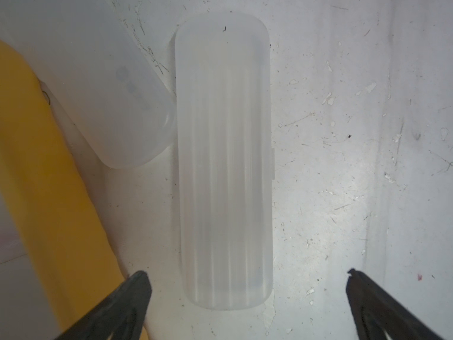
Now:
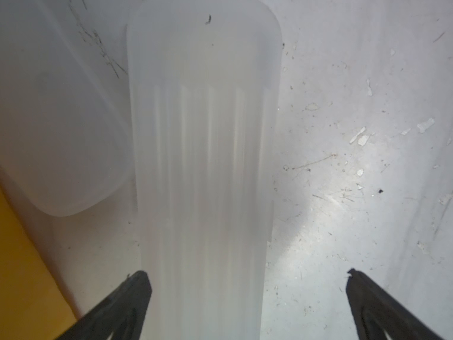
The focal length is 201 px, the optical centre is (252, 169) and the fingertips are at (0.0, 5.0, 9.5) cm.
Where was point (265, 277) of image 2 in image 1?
[272, 216]
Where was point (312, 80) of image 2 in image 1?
[291, 65]
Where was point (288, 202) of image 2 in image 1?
[284, 151]
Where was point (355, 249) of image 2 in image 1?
[339, 184]
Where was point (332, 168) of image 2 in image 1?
[313, 123]
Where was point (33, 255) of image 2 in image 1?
[92, 210]
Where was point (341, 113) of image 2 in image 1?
[313, 84]
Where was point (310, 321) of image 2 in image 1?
[313, 253]
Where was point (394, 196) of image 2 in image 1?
[360, 139]
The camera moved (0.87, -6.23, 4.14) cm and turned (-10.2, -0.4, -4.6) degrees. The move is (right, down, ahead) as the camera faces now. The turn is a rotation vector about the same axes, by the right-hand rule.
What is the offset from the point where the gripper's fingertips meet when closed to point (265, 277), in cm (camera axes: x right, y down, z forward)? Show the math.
Match in image 1: (272, 216)
Lens distortion: small
Corrected for the turn = (272, 216) rotated by (10.2, 0.4, 4.6) degrees = (271, 181)
Parallax in y = 181 − 277 = -96 px
Pixels from centre = 181 − 169 = 12 px
Depth = (focal length × move down − pixels from centre × move ahead) / parallax = (201 × (-6.23) − 12 × 4.14) / (-96) = (-1252.23 − 49.68) / (-96) = -1301.91 / (-96) = 13.6 cm
Right of the camera ≈ 0.9 cm
Down from the camera ≈ 6.9 cm
Offset = (right, down, depth) − fingertips = (0.9, 6.9, 13.6) − (0.0, 5.0, 9.5) = (0.9, 1.9, 4.1) cm
Would closing now pinch that exact spot? no
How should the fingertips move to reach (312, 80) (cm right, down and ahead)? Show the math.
Match in image 1: (291, 65)
Lens distortion: small, but non-square pixels can throw off triangulation
Estimated depth ≈ 11.1 cm
Right of the camera ≈ 3.3 cm
Down from the camera ≈ -4.6 cm
Offset = (right, down, depth) − fingertips = (3.3, -4.6, 11.1) − (0.0, 5.0, 9.5) = (3.3, -9.6, 1.6) cm
Would closing now pinch that exact spot? no
